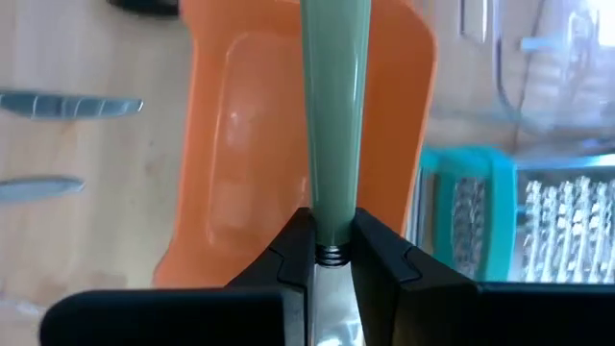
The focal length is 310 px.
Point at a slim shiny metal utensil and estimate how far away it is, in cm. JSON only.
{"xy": [35, 105], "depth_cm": 22.4}
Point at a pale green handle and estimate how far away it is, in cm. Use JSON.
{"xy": [333, 18], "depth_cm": 7.3}
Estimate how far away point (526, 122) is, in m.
0.28
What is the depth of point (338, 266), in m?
0.10
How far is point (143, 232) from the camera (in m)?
0.25
